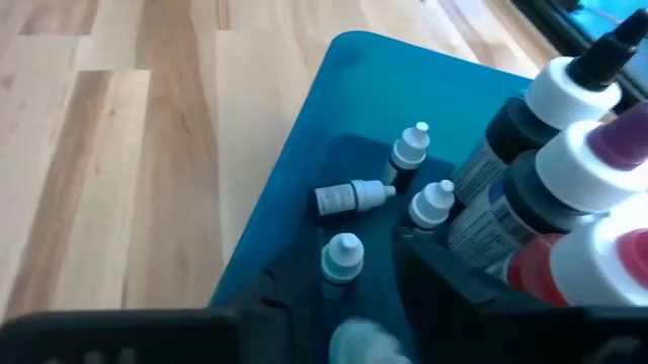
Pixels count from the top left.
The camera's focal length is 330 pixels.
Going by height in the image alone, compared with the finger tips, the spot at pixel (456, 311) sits lower.
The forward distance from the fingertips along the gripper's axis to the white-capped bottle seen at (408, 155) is 0.069 metres.
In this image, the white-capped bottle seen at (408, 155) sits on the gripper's right.
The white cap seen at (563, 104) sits 0.118 metres from the camera.
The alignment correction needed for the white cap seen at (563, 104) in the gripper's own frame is 0.074 metres right and 0.041 metres up.
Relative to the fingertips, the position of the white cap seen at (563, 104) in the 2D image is higher.
